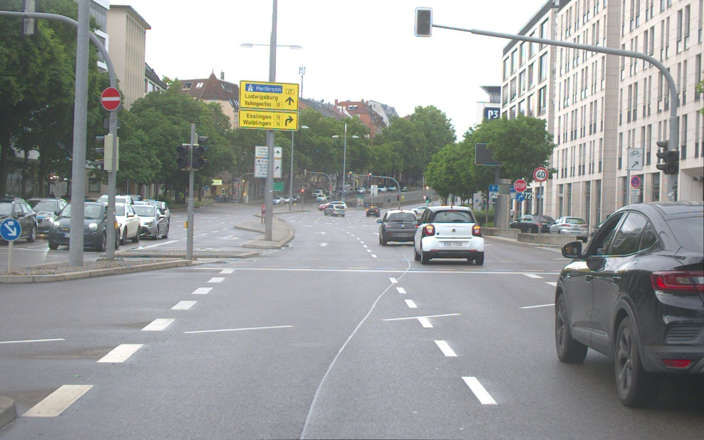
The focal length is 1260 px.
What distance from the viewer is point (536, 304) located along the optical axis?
766 inches

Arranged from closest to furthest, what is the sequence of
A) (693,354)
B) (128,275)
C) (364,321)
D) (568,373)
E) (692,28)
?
(693,354) → (568,373) → (364,321) → (128,275) → (692,28)

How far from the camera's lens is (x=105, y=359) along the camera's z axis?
12.4 meters

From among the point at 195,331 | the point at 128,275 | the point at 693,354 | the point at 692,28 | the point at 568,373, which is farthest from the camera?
the point at 692,28

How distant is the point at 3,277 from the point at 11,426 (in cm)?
1530

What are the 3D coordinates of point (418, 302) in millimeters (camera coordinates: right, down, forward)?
(1075, 1357, 19696)

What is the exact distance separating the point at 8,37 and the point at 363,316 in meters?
37.4

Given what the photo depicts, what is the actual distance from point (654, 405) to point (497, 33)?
945 inches

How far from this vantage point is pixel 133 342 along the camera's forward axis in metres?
13.8

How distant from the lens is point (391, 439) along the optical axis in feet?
27.8

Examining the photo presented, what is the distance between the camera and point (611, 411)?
9752mm

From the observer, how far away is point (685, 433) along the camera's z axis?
866 cm

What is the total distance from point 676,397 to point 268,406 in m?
3.12

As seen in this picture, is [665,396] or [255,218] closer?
[665,396]

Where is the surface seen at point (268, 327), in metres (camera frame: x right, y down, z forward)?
(-1.02, 1.40, 15.90)

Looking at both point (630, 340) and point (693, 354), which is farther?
point (630, 340)

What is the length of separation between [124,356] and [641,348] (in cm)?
553

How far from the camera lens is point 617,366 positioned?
10082 mm

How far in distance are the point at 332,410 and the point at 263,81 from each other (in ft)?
145

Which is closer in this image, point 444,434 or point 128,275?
point 444,434

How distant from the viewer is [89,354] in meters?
12.9

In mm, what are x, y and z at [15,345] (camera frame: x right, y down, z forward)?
(-3553, 1373, 13366)

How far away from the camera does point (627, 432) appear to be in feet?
28.8
